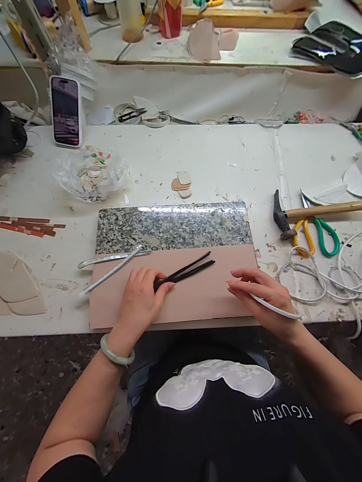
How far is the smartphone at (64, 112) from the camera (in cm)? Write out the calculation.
Opposite edges: (64, 77), (69, 147)
Real span parallel to the image plane ≈ 20.3 cm
Apparent span = √((69 − 64)² + (147 − 77)²) = 70 px
Focal length ≈ 180 px
Distance from the camera = focal length × real span ÷ apparent span = 180 × 20.3 ÷ 70 = 52.2 cm
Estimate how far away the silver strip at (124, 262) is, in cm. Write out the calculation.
Opposite edges: (79, 296), (151, 250)
Real span parallel to the image plane ≈ 19.2 cm
Apparent span = √((151 − 79)² + (296 − 250)²) = 85 px
Distance from the camera = focal length × real span ÷ apparent span = 180 × 19.2 ÷ 85 = 40.7 cm
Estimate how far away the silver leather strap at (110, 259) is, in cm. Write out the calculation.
Opposite edges: (77, 266), (151, 250)
Real span parallel to the image plane ≈ 17.5 cm
Apparent span = √((151 − 77)² + (266 − 250)²) = 76 px
Distance from the camera = focal length × real span ÷ apparent span = 180 × 17.5 ÷ 76 = 41.4 cm
